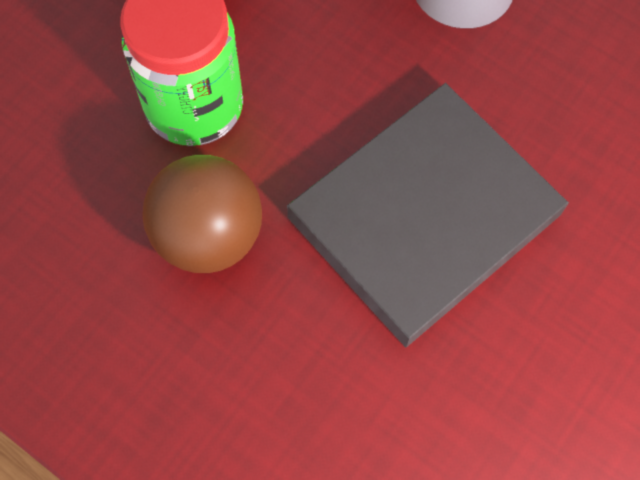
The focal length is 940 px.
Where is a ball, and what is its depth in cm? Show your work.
Position in the image: (202, 213)
Edge pixels: (142, 214), (261, 214)
Size in the image = 261 - 142 = 119 px
Actual size: about 6.5 cm
Depth = focal length * actual size / size in the image = 940 * 6.5 / 119 = 51.3 cm
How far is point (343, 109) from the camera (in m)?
0.59
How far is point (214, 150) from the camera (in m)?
0.58
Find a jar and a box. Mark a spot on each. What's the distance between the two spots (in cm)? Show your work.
Jar: pixel (183, 67), depth: about 49.4 cm
Box: pixel (425, 212), depth: about 54.2 cm
Difference across the image: about 15.3 cm
Depth difference = 54.2 - 49.4 = 4.8 cm
Distance = sqrt(difference across the image^2 + depth difference^2) = sqrt(15.3^2 + 4.8^2) = 16.0 cm
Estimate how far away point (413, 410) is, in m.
0.52
